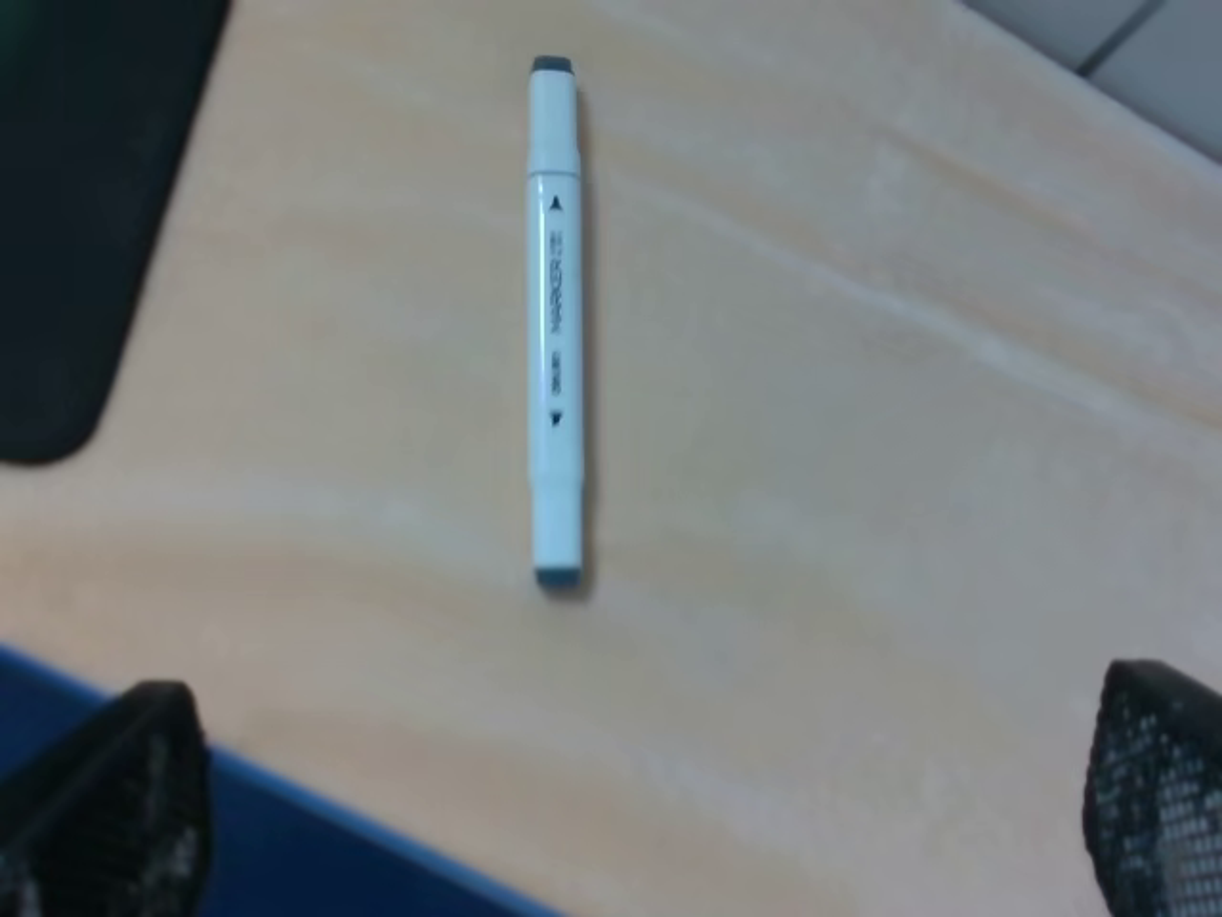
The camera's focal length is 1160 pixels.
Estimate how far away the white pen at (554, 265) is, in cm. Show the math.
True size ≈ 15.2 cm
Edge pixels: (552, 58), (558, 589)
Size in the image = √((558 − 552)² + (589 − 58)²) = 531 px
Depth = focal length × true size ÷ size in the image = 1160 × 15.2 ÷ 531 = 33.2 cm
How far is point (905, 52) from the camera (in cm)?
36.0
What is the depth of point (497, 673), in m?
0.312
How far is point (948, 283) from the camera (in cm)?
34.8
